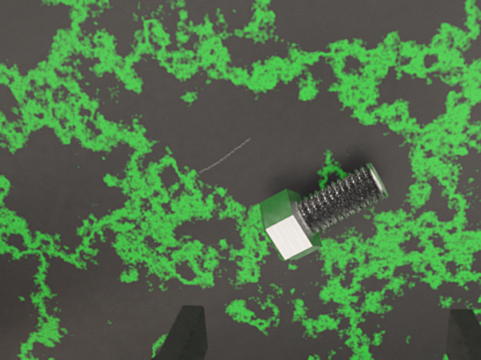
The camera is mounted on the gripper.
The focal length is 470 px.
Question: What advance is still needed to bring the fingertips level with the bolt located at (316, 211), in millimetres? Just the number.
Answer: 93

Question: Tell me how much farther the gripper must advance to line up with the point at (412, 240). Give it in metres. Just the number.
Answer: 0.115

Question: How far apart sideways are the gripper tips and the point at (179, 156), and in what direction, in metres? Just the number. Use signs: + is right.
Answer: -0.077

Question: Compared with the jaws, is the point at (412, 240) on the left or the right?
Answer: right

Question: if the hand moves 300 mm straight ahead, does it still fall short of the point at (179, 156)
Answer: No.

